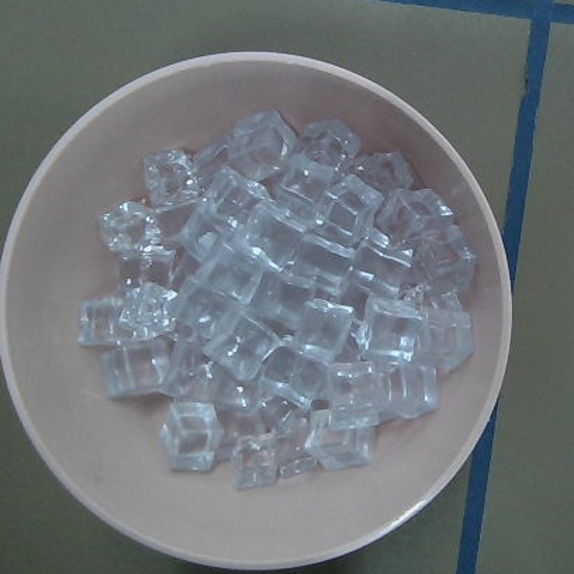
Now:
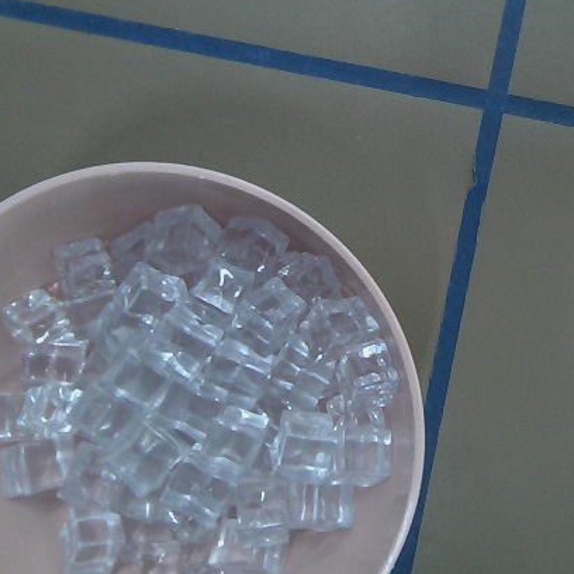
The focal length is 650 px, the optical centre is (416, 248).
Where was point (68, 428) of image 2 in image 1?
[167, 322]
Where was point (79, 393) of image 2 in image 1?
[173, 294]
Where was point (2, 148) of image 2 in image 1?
[78, 86]
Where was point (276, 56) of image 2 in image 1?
out of view
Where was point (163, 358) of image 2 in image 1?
[254, 252]
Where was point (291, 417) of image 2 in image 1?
[376, 302]
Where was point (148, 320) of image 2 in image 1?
[233, 222]
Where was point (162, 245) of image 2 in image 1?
[243, 151]
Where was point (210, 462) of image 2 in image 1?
[301, 349]
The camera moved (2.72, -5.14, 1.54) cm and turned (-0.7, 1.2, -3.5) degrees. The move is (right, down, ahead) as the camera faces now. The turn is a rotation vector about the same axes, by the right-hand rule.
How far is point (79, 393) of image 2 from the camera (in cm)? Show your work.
Same point in image 1: (173, 294)
Lens distortion: small
Without the rotation = (173, 294) rotated by (0.7, -1.2, 3.5) degrees = (155, 271)
Disparity in y = 271 - 393 = -122 px
Pixels from centre = 271 - 248 = 23 px
Depth = (focal length * move down - pixels from centre * move ahead) / disparity = (650 * (-5.14) - 23 * 1.54) / (-122) = (-3341 - 35.42) / (-122) = -3376.42 / (-122) = 27.7 cm
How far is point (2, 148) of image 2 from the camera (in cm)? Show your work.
Same point in image 1: (78, 86)
Lens distortion: small
Without the rotation = (78, 86) rotated by (0.7, -1.2, 3.5) degrees = (70, 55)
Disparity in y = 55 - 148 = -93 px
Pixels from centre = 55 - 248 = -193 px
Depth = (focal length * move down - pixels from centre * move ahead) / disparity = (650 * (-5.14) - (-193) * 1.54) / (-93) = (-3341 - (-297.22)) / (-93) = -3043.78 / (-93) = 32.7 cm
